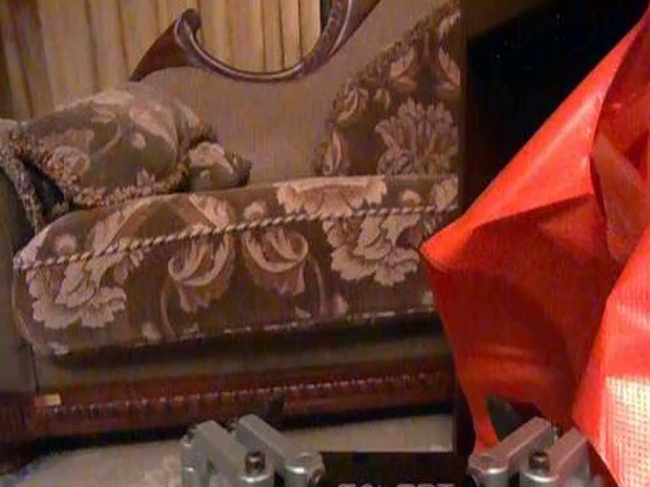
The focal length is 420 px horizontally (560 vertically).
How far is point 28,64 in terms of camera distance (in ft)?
7.793

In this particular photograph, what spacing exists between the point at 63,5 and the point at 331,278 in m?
2.211

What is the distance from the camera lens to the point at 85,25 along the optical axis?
91.99 inches

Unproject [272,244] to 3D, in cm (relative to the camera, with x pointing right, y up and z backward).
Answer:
(-10.4, -0.2, -88.1)

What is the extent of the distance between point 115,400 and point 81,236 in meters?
0.301

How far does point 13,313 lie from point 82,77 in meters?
1.769

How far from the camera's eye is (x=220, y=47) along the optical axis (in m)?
2.309

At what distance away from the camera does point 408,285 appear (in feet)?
2.869

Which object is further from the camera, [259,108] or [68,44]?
[68,44]

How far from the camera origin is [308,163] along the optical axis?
1.654m

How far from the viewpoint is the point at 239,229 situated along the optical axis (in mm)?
883

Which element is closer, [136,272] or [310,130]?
[136,272]

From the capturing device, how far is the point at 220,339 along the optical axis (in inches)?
35.14

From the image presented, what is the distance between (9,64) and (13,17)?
7.05 inches

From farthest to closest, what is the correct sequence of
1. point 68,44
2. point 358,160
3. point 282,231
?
point 68,44, point 358,160, point 282,231

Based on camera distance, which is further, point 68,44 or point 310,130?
point 68,44

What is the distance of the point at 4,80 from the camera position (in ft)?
7.821

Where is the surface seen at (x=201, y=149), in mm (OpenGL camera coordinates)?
(-431, 247, -1540)

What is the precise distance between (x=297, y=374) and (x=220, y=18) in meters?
1.764

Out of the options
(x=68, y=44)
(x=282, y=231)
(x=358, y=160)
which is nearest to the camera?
(x=282, y=231)

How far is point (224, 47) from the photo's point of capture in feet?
7.575

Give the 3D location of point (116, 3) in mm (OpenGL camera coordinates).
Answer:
(-1072, 931, -2313)

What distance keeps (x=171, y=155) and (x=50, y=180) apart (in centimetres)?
27.1
